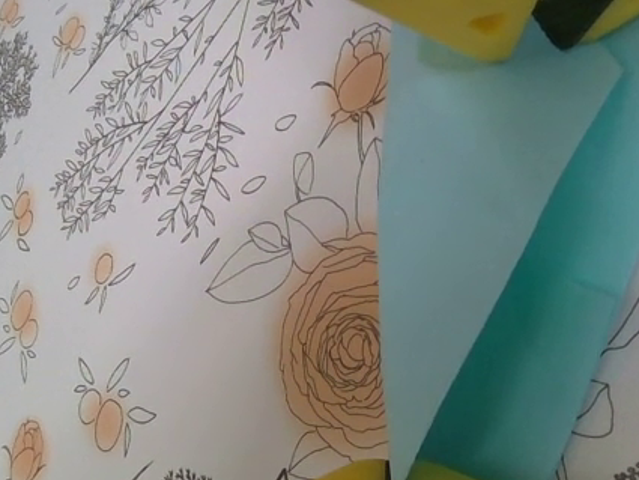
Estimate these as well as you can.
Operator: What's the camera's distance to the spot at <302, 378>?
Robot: Approximately 11.5 centimeters.
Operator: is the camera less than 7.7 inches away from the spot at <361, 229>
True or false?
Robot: True.
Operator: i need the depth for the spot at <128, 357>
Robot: It's roughly 15.2 centimeters from the lens.
